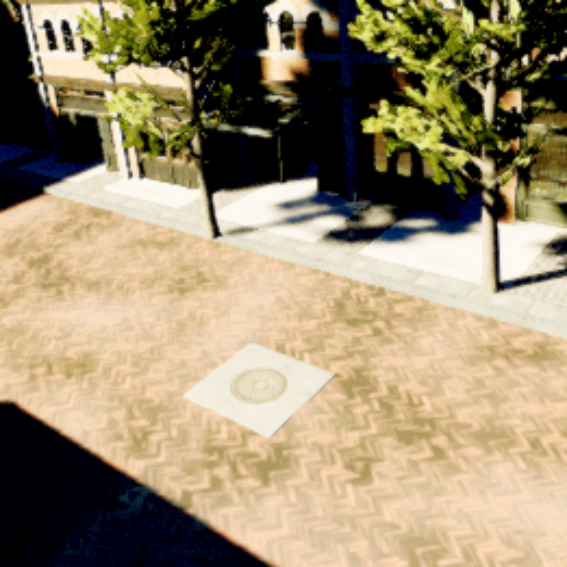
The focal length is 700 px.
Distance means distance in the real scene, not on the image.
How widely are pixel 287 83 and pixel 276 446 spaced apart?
37.8 ft

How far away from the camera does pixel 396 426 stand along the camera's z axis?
1217 centimetres

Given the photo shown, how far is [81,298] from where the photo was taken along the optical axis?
16.7 meters

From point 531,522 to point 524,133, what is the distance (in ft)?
28.5

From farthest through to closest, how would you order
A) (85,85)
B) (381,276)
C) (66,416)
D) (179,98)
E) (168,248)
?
1. (85,85)
2. (179,98)
3. (168,248)
4. (381,276)
5. (66,416)

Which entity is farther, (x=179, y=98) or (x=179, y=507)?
(x=179, y=98)

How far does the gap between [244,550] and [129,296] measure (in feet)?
26.2

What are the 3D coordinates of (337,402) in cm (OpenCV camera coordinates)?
(92, 204, 1278)

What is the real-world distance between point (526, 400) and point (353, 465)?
3380 millimetres

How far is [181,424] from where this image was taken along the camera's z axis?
1252cm

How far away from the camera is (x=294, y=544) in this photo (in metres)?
10.2

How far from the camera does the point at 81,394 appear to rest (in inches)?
530

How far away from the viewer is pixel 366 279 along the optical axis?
1644cm

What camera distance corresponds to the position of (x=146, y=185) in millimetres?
22834

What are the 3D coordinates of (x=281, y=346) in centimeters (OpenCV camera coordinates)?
(-9, 120, 1442)

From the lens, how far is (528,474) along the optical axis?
437 inches

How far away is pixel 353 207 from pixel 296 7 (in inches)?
229

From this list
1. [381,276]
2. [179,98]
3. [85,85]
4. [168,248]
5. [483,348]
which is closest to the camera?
[483,348]

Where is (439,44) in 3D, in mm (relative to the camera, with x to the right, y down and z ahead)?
(3036, -4749, 13459)

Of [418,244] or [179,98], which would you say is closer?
[418,244]

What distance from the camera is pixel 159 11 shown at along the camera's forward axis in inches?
592

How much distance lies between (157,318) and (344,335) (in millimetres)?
4239

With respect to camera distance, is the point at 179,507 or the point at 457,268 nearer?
the point at 179,507
